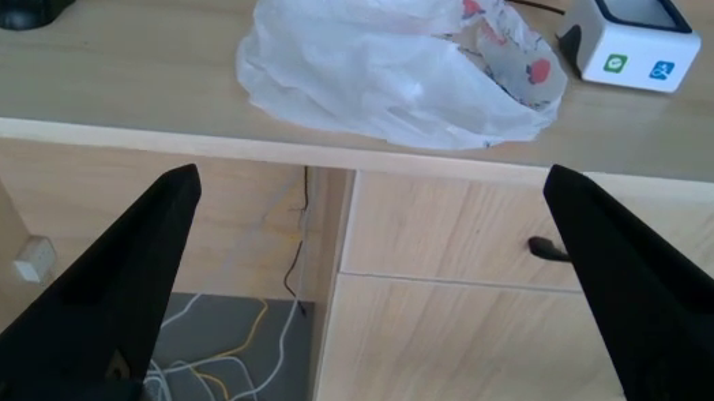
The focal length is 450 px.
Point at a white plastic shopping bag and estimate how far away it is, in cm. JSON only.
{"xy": [371, 53], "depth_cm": 26.5}
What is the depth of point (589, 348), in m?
0.55
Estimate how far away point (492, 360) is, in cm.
57.1
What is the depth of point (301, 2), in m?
0.31
